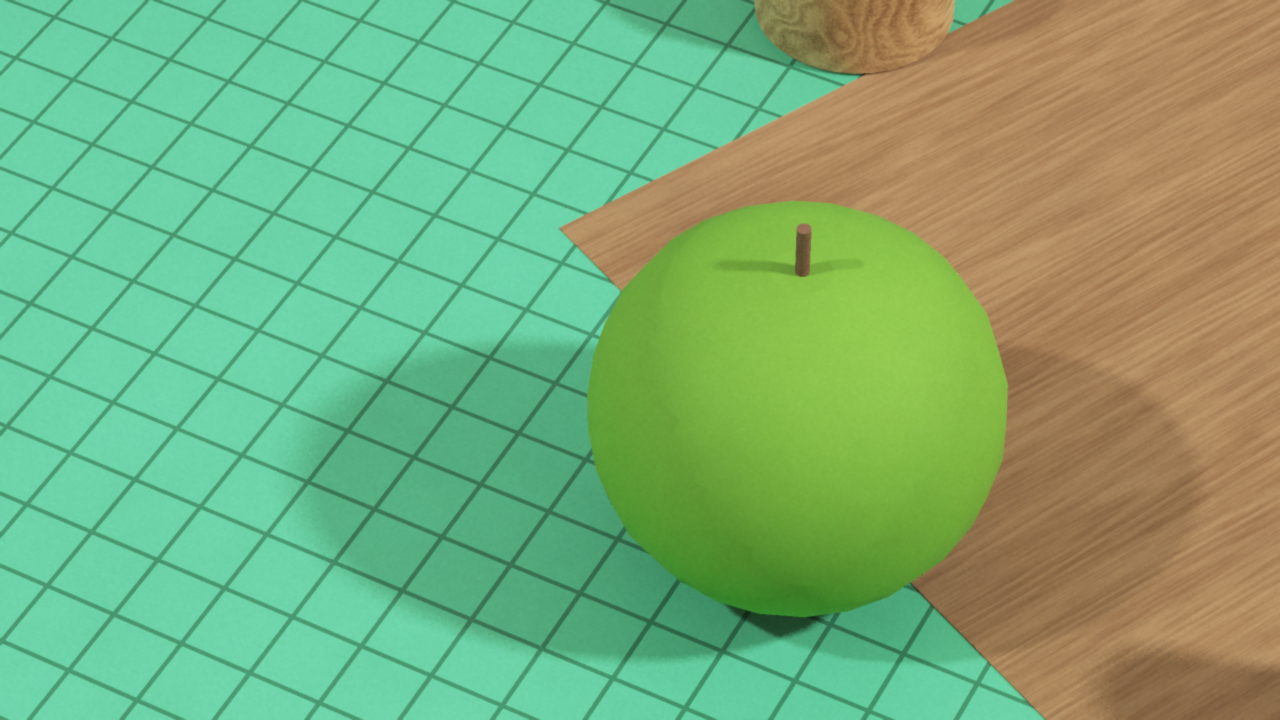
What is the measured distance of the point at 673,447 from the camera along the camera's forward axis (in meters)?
0.60

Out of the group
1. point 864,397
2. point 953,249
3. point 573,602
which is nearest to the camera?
point 864,397

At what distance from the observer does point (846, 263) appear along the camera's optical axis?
60.4 centimetres

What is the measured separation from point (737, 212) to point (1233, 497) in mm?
110

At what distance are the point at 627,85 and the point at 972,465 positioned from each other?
0.16 metres

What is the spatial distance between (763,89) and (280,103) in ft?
0.32

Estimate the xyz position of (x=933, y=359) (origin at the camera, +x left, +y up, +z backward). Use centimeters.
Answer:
(-4.9, 0.0, -59.9)

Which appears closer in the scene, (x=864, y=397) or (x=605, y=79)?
(x=864, y=397)

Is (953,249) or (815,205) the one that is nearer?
(815,205)

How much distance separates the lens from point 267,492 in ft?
2.16

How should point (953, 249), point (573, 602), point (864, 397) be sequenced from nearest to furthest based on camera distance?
point (864, 397), point (573, 602), point (953, 249)

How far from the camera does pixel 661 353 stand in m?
0.60

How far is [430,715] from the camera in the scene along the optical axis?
62.4 centimetres

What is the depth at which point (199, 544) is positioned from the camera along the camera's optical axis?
25.61 inches

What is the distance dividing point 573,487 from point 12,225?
0.427 ft

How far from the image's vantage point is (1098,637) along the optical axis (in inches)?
24.98

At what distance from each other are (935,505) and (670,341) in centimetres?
5.2

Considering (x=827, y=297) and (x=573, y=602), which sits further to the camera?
(x=573, y=602)

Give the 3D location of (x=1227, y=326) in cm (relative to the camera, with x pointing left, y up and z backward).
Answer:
(-11.2, 0.6, -68.6)

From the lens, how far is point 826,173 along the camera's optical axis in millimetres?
715

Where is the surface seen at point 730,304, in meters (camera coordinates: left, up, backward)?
(-0.015, 0.009, -0.600)

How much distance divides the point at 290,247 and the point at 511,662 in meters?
0.11

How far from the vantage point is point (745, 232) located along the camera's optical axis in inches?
24.07
